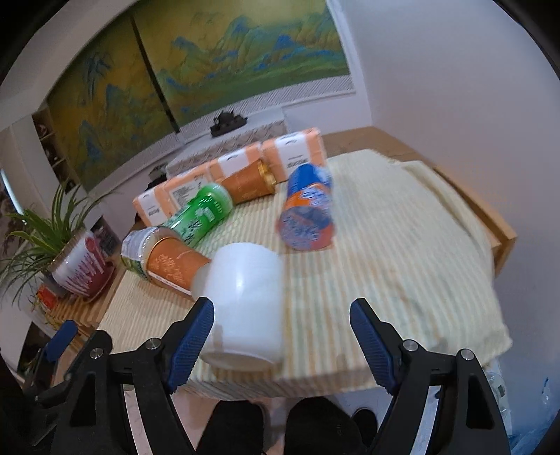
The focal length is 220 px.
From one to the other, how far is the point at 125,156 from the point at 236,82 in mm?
1281

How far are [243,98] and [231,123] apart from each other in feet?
1.67

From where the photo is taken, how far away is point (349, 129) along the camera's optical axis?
5.231 ft

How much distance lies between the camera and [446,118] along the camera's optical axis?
2.052 ft

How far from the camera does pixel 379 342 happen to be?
2.92 inches

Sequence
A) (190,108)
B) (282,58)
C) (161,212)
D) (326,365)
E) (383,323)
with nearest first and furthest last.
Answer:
(383,323) → (326,365) → (161,212) → (282,58) → (190,108)

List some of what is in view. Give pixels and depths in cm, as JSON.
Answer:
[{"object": "green can", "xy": [203, 213], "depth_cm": 33.9}, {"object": "blue-and-orange can", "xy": [308, 213], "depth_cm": 22.8}, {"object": "white cup", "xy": [245, 304], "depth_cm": 15.1}]

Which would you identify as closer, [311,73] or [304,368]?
[304,368]

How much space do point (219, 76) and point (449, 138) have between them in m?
1.61

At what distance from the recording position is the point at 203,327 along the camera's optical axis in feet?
0.32

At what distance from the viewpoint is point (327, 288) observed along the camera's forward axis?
0.22 m

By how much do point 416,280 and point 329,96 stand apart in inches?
68.39

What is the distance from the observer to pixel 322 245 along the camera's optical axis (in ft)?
0.85

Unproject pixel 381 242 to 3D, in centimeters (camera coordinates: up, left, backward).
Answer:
(0.0, -11.8, -23.3)

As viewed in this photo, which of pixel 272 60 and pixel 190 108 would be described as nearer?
pixel 272 60

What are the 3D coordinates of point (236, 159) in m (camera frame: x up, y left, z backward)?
(0.163, 0.086, -0.395)

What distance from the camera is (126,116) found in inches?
52.69

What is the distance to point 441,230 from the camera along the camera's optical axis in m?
0.21
